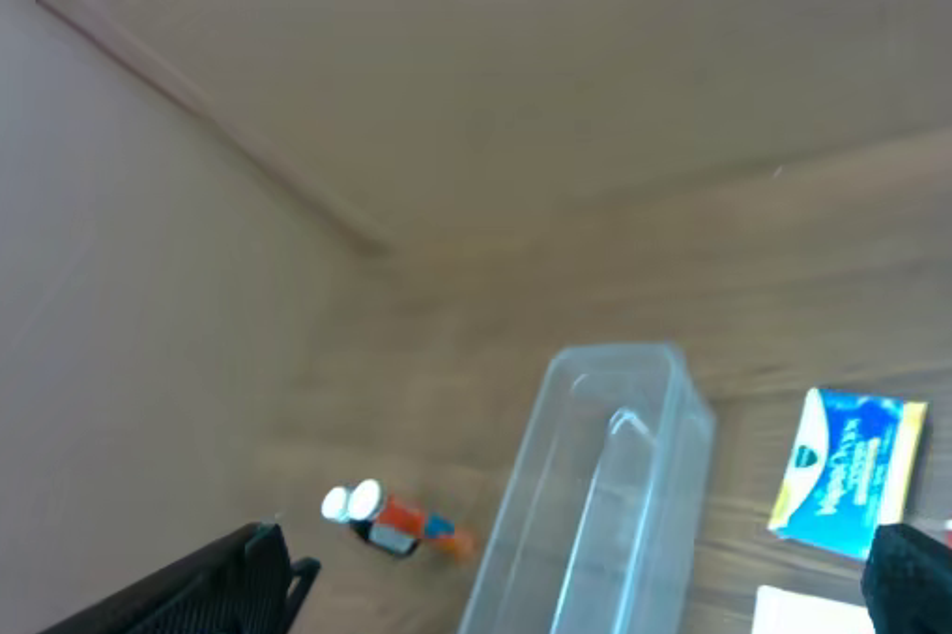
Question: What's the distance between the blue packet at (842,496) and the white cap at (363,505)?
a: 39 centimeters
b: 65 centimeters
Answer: a

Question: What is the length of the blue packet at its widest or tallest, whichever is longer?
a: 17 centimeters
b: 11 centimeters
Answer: b

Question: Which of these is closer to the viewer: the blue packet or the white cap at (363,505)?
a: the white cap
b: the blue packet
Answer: b

